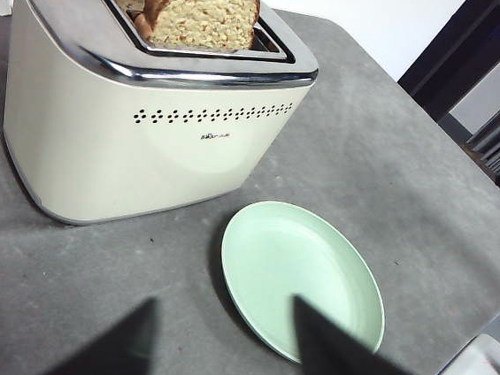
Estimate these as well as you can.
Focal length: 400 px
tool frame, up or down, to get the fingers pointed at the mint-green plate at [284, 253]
Down.
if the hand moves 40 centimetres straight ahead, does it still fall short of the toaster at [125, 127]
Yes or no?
No.
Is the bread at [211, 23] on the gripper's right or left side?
Left.
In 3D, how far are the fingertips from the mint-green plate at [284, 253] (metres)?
0.360 metres.
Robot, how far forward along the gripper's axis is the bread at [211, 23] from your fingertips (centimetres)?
24.2 centimetres.
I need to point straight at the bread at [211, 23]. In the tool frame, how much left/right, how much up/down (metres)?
Left by 0.012 metres; up by 0.097 metres.
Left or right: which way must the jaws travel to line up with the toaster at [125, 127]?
Left.
